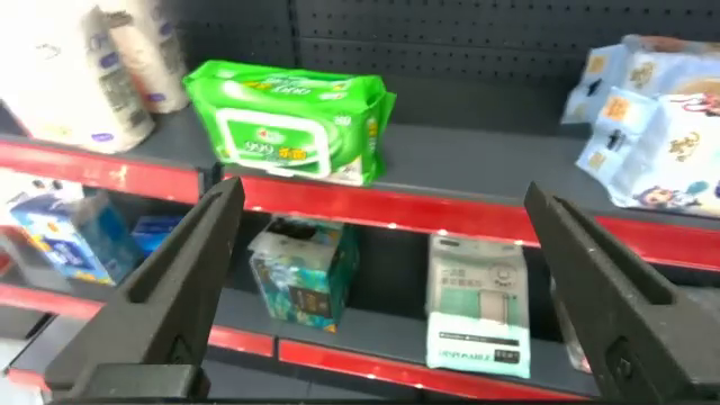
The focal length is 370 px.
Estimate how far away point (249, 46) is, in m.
0.678
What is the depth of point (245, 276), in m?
0.902
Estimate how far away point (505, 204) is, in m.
0.383
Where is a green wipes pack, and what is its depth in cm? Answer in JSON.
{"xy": [290, 119], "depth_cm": 37.0}
